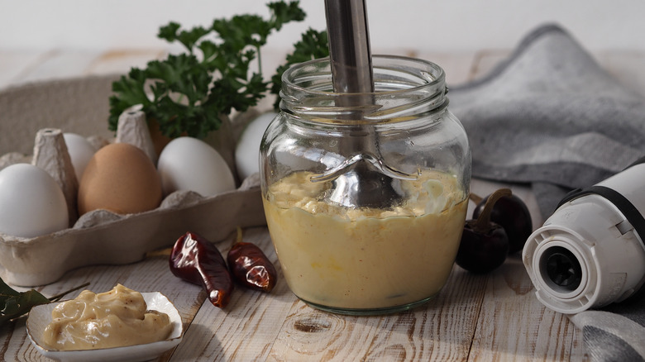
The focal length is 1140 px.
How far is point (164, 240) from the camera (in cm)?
63.4
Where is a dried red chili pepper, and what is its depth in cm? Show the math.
Pixel: (202, 267)
Edge pixels: (178, 239), (230, 299)
Size in the image = √((230 − 178)² + (299 − 239)²) = 79 px
True size ≈ 4.1 cm
Distance from the camera = focal length × true size ÷ size in the image = 1140 × 4.1 ÷ 79 = 59.2 cm
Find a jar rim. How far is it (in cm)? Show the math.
Pixel: (411, 63)
Edge pixels: (282, 78), (444, 73)
Size in the image = √((444 − 282)² + (78 − 73)²) = 162 px
True size ≈ 8.1 cm
Distance from the camera = focal length × true size ÷ size in the image = 1140 × 8.1 ÷ 162 = 57.0 cm
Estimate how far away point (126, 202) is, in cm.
61.4
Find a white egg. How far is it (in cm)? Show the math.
Pixel: (193, 168)
Edge pixels: (159, 157), (234, 181)
Size in the image = √((234 − 159)² + (181 − 157)²) = 79 px
True size ≈ 4.4 cm
Distance from the camera = focal length × true size ÷ size in the image = 1140 × 4.4 ÷ 79 = 63.5 cm
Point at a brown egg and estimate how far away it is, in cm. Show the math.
Pixel: (119, 181)
Edge pixels: (78, 186), (159, 177)
Size in the image = √((159 − 78)² + (186 − 177)²) = 81 px
True size ≈ 4.4 cm
Distance from the camera = focal length × true size ÷ size in the image = 1140 × 4.4 ÷ 81 = 61.9 cm
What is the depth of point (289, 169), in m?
0.558
